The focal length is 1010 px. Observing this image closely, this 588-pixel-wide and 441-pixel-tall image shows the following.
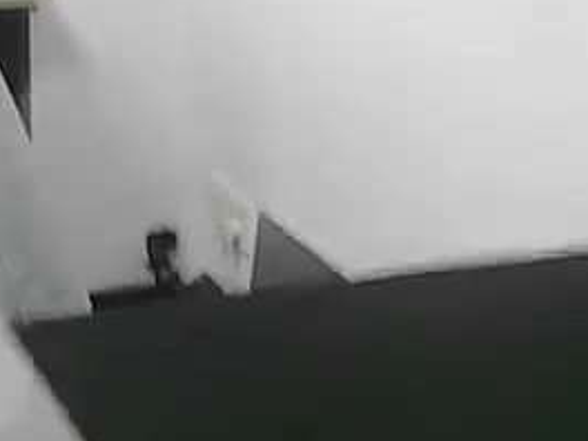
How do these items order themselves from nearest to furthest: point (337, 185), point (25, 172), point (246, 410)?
point (246, 410), point (25, 172), point (337, 185)

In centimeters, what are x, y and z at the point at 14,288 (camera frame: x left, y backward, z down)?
(17.5, -61.8, 4.2)

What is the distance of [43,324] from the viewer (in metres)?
0.480

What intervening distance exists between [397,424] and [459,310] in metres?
0.116

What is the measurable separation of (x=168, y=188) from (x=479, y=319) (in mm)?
1371

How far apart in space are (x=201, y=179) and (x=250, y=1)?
0.360 m

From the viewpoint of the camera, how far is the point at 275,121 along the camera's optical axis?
1542 mm

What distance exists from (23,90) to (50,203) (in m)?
1.115

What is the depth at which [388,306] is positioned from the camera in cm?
53.2

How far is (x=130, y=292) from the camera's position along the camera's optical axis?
1896 millimetres

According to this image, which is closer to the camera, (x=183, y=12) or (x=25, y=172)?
(x=25, y=172)

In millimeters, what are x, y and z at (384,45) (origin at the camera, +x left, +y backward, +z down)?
(-106, -1269, -209)

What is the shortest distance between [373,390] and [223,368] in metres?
0.067

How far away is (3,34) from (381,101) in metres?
0.708

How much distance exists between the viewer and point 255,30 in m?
1.576

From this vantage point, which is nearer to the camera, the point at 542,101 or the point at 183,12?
the point at 542,101

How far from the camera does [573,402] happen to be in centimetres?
46.4

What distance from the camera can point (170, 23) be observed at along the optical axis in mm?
1745

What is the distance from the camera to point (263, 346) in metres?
0.482

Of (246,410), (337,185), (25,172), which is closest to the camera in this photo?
(246,410)

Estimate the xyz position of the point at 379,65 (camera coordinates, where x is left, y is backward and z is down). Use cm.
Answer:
(-10.2, -128.3, -18.8)

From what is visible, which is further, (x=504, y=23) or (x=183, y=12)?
(x=183, y=12)

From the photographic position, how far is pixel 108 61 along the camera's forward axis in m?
1.738
